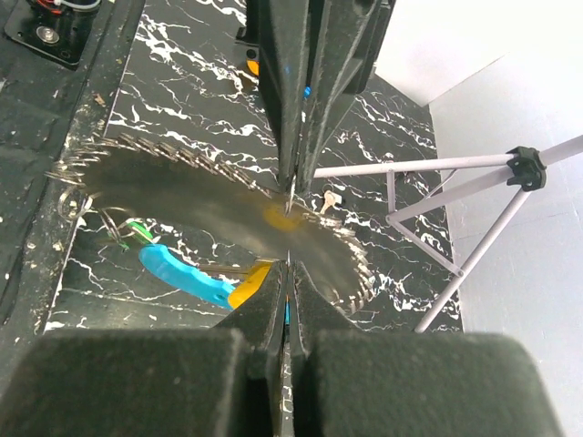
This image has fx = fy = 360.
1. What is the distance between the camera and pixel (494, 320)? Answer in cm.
Approximately 69 centimeters.
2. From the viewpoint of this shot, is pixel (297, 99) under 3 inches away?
no
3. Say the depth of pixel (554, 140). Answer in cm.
I'd estimate 69 centimeters.
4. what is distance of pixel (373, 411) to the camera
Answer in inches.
Its depth is about 1 inch.
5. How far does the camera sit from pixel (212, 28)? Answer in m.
It's roughly 0.55 meters from the lens.
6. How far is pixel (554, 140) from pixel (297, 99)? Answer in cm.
It's about 75 centimeters.
